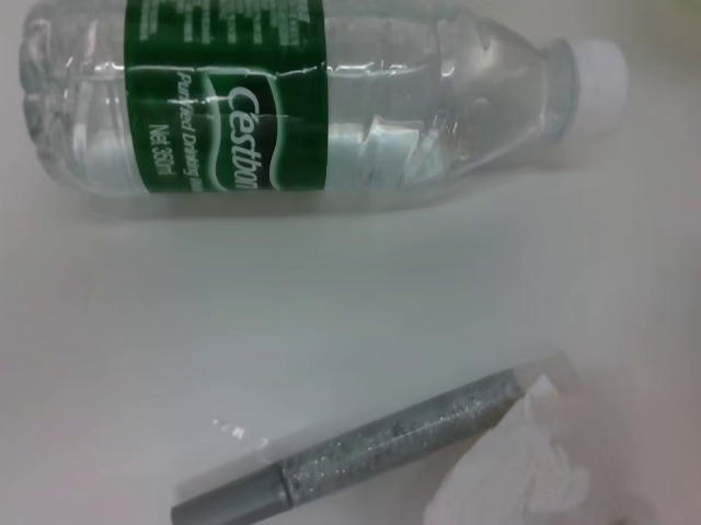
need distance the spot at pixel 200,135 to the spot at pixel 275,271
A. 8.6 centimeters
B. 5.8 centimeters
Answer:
B
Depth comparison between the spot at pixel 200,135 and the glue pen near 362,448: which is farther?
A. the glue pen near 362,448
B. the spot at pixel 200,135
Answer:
A
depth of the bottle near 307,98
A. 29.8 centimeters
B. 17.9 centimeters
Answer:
B
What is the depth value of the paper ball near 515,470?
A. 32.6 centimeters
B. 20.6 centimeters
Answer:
B
